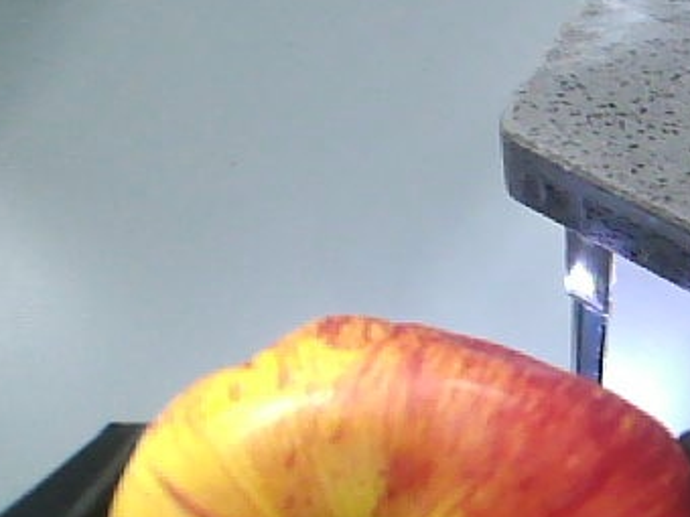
[INFO] distance camera to the spot at (82, 122): 149 cm
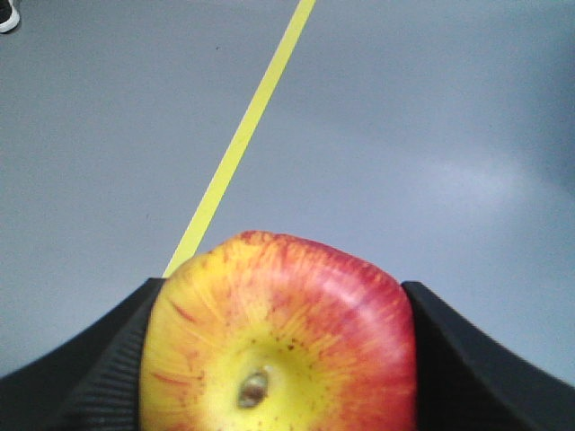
[INFO] distance camera to the spot at (369, 351): 9 cm
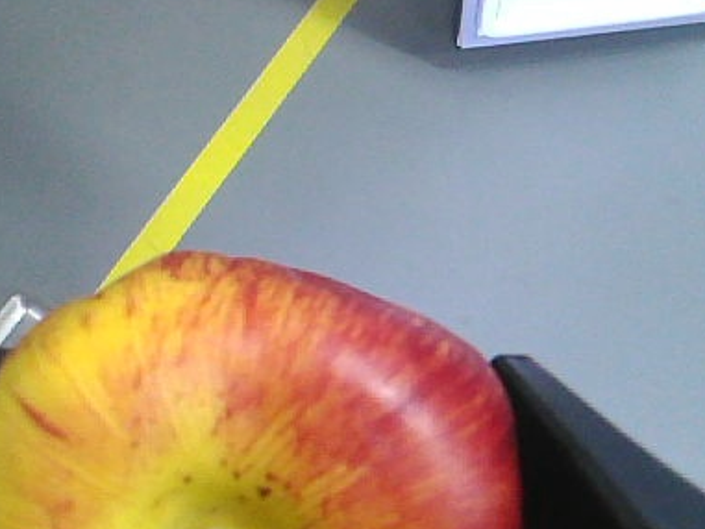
[INFO] distance camera to the spot at (572, 171): 123 cm
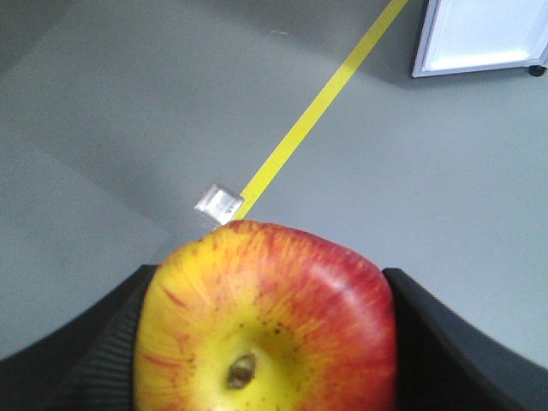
[INFO] distance camera to the spot at (330, 126): 134 cm
